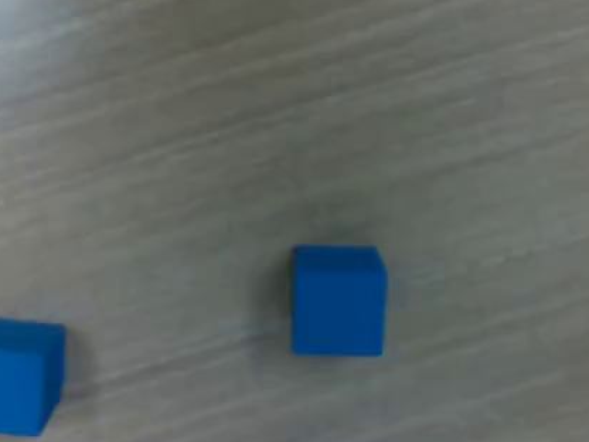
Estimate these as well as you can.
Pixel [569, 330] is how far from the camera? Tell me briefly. Estimated at 269 millimetres.
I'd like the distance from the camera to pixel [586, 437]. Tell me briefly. Depth: 277 millimetres.
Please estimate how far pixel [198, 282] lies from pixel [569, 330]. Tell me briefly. About 115 millimetres apart.
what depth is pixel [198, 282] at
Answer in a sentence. Pixel [198, 282] sits about 262 millimetres away.
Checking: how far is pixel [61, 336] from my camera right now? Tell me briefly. About 260 millimetres.
